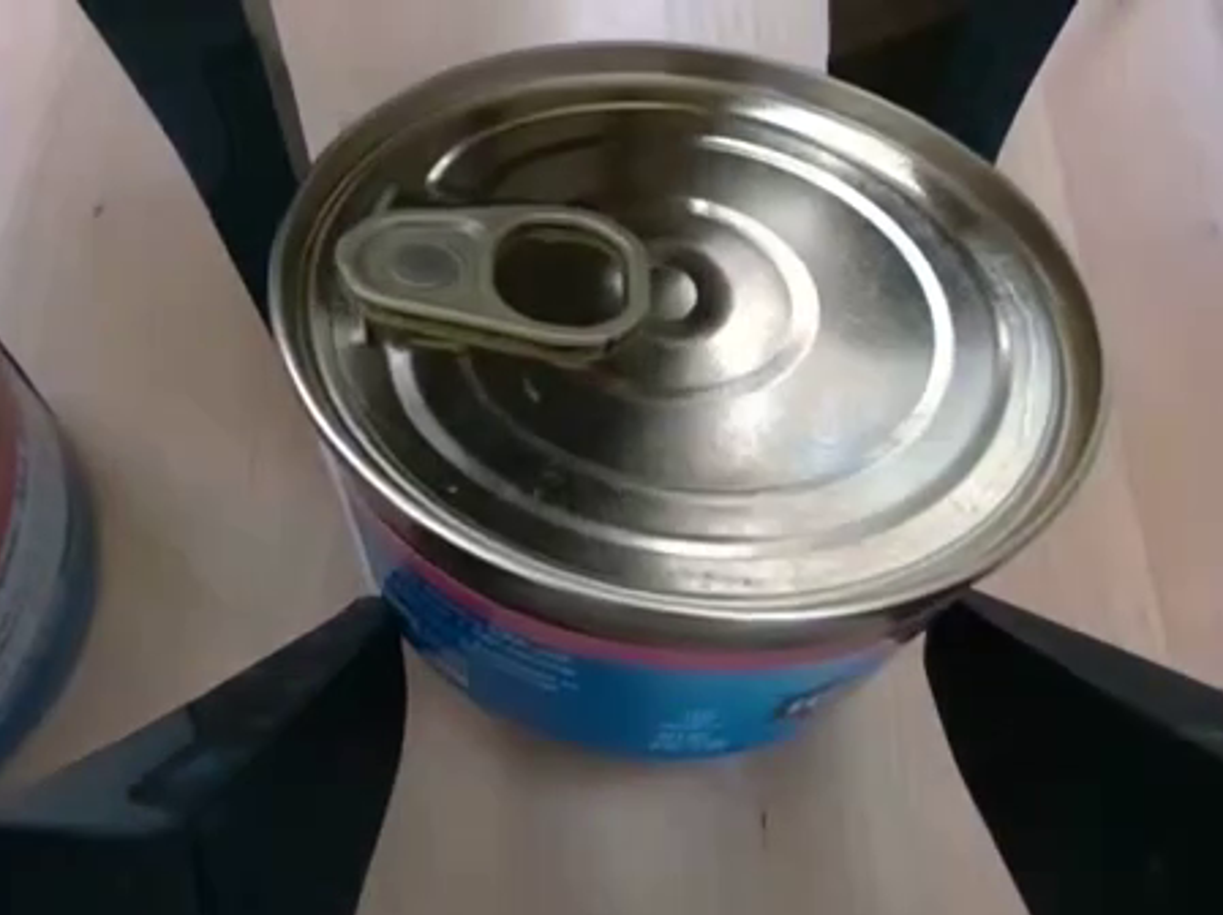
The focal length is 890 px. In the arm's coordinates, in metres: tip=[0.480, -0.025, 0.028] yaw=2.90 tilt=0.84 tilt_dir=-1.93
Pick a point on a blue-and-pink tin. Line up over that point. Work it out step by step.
Blue-and-pink tin: pixel (690, 409)
Going straight down, the gripper lands at: (657, 640)
Offset right in the image ≈ -0.003 m
Offset up in the image ≈ 0.015 m
Image right, in the arm's axes = (cos(yaw), sin(yaw)) = (cos(2.90), sin(2.90)) = (-0.971, 0.239)
Image up, in the arm's axes = (-sin(yaw), cos(yaw)) = (-0.239, -0.971)
Move = offset right × image right + offset up × image up = -0.003 × (-0.971, 0.239) + 0.015 × (-0.239, -0.971) = (-0.001, -0.015) m
New position = tip + move = (0.480, -0.025) + (-0.001, -0.015) = (0.479, -0.040) m
Length of the move = √((-0.001)² + (-0.015)²) = 0.015 m
Lined up before moving (within 0.02 m)? 0.015 < 0.02, so yes
